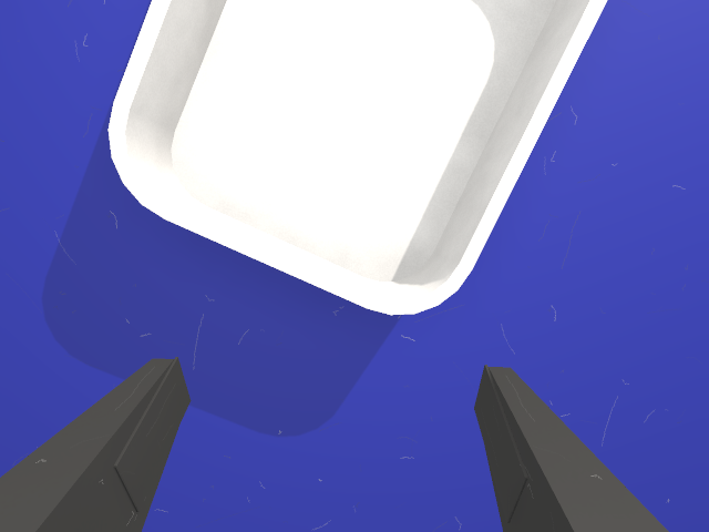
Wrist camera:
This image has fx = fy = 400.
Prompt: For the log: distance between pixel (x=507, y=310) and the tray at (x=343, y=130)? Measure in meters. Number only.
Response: 0.132

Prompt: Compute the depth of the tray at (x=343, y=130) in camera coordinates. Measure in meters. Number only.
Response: 0.201

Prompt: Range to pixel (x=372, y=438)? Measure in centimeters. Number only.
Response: 22.8

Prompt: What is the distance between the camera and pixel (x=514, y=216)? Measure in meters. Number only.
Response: 0.215

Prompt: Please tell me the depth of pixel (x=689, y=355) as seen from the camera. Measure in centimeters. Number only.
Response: 23.2

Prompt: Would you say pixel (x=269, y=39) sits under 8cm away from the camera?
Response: No

